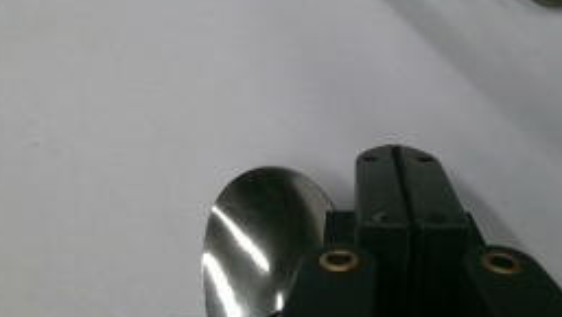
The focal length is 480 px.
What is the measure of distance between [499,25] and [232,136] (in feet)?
0.258

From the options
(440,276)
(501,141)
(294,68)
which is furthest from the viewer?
(294,68)

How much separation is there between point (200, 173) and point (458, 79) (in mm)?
71

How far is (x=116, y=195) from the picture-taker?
5.00 inches

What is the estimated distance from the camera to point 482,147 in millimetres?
111

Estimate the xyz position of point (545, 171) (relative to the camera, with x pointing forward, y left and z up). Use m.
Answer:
(0.105, -0.063, -0.003)

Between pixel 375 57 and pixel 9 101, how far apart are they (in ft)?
0.345

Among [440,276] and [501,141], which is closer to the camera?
[440,276]

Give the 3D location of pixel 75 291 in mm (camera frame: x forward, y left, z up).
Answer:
(119, 47, -31)

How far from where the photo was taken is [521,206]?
0.104 m

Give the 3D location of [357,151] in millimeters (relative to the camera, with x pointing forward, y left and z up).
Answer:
(118, -19, 2)

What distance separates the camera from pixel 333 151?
119mm

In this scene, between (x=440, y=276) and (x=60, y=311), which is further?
(x=60, y=311)

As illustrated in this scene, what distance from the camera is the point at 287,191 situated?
8.8 cm

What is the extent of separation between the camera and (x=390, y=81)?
0.405ft

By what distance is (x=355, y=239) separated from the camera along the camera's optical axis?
0.075 meters

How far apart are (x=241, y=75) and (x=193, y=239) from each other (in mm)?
46

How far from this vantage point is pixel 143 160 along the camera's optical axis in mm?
130

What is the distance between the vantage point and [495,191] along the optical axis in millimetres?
106

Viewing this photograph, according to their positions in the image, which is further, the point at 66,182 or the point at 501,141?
the point at 66,182

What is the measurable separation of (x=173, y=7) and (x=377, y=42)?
0.064 meters

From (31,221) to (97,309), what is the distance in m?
0.031

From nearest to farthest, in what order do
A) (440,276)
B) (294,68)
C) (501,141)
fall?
1. (440,276)
2. (501,141)
3. (294,68)
